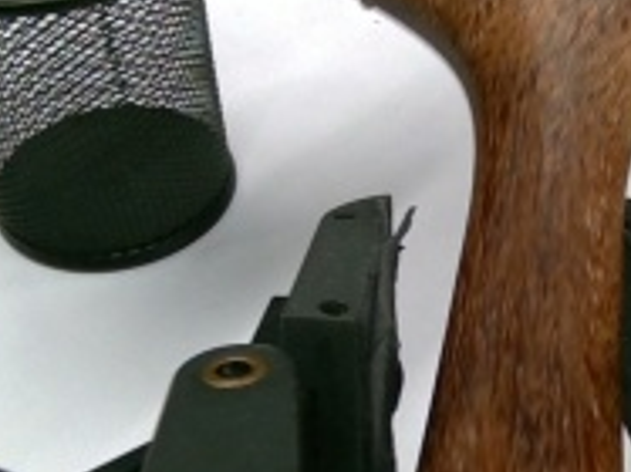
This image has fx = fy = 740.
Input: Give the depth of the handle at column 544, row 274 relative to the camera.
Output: About 7.3 cm.
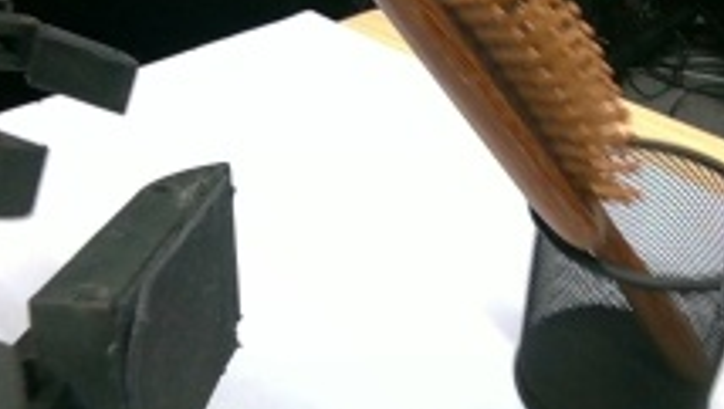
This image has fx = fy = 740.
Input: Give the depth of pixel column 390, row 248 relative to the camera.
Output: About 39.9 cm.
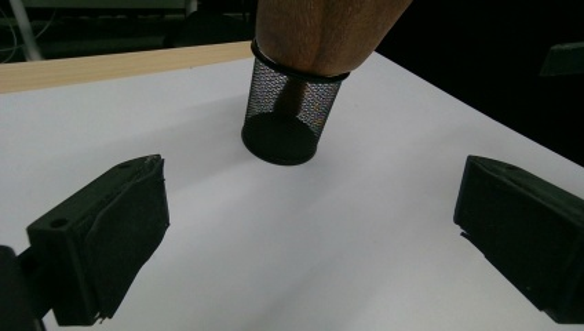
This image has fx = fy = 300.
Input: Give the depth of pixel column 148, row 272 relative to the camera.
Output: About 19.4 cm.
